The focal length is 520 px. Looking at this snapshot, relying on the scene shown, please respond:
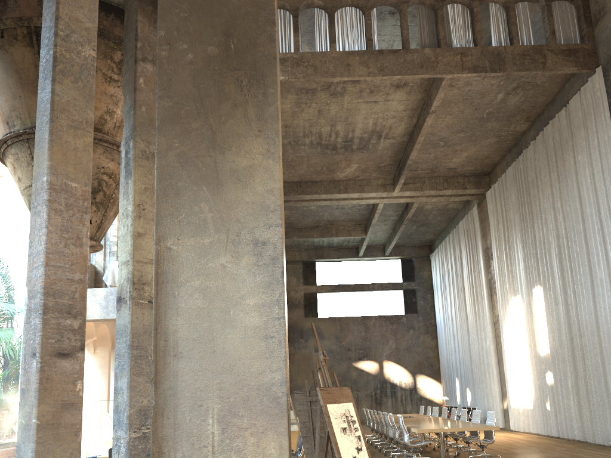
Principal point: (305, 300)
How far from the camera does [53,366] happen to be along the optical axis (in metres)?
3.57

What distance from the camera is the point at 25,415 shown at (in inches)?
139

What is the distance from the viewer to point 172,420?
4.18m

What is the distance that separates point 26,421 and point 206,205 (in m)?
2.16

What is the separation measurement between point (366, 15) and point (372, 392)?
19062 mm

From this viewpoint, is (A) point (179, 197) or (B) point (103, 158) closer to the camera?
(A) point (179, 197)

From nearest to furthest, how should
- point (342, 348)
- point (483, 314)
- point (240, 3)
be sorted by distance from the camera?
point (240, 3)
point (483, 314)
point (342, 348)

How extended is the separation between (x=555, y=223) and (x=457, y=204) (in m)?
8.46

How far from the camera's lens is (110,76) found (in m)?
6.72

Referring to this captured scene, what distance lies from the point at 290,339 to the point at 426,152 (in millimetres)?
13485

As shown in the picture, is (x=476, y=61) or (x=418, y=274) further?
(x=418, y=274)

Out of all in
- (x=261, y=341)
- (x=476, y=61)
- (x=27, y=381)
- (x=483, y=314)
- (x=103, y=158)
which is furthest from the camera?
(x=483, y=314)

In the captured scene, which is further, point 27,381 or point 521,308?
point 521,308

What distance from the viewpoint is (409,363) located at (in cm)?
2779

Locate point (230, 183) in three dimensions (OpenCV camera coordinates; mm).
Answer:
(-649, -1010, 4543)

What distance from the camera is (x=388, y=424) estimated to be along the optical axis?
40.5ft

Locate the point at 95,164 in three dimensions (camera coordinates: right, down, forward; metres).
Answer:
(-2.78, -1.79, 6.92)

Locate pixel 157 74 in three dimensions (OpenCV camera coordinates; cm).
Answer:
(-133, -204, 473)

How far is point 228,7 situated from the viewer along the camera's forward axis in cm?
486

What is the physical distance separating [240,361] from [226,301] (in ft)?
1.67

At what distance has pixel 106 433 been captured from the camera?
43.3 metres

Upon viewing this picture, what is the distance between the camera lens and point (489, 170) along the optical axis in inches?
756

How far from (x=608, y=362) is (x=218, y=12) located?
37.7 ft
